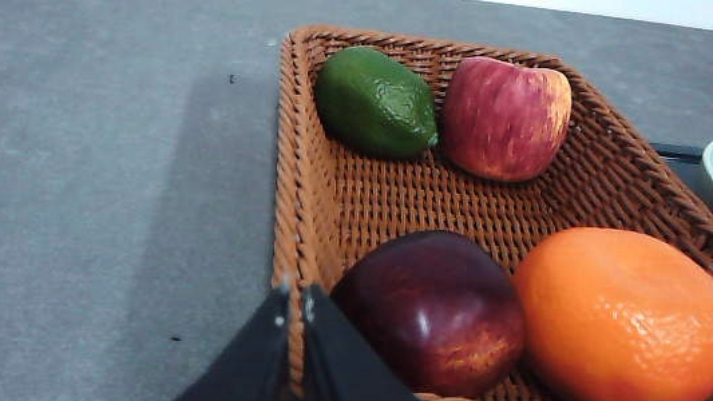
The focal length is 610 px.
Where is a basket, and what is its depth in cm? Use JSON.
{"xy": [343, 202], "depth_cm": 33.7}
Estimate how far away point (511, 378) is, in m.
0.247
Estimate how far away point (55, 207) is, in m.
0.315
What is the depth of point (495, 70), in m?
0.340
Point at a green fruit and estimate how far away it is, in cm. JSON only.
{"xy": [375, 104], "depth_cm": 34.9}
